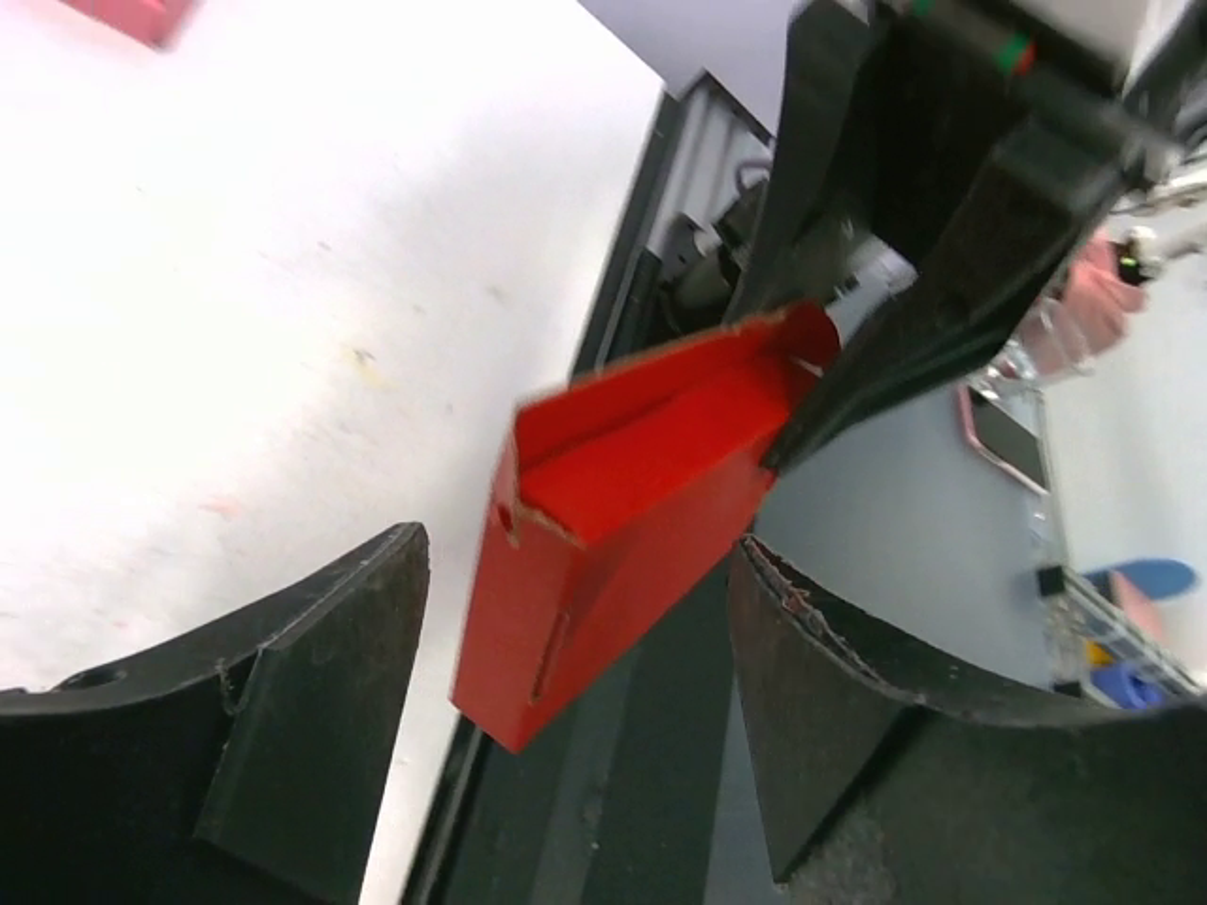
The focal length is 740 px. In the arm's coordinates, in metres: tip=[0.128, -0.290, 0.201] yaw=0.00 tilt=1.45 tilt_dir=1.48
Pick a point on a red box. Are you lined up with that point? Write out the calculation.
Red box: at (630, 479)
Going straight down, the gripper lands at: (550, 560)
Gap right in the picture ≈ 0.015 m
Gap up in the picture ≈ 0.020 m
Picture right, in the arm's axes = (cos(yaw), sin(yaw)) = (cos(0.00), sin(0.00)) = (1.000, 0.000)
Picture up, in the arm's axes = (-sin(yaw), cos(yaw)) = (0.000, 1.000)
Move = gap right · picture right + gap up · picture up = 0.015 · (1.000, 0.000) + 0.020 · (0.000, 1.000) = (0.015, 0.020) m
New position = tip + move = (0.128, -0.290) + (0.015, 0.020) = (0.143, -0.270) m
Distance to move = √(0.015² + 0.020²) = 0.025 m
Lined up (within 0.02 m)? 0.025 ≥ 0.02, so no
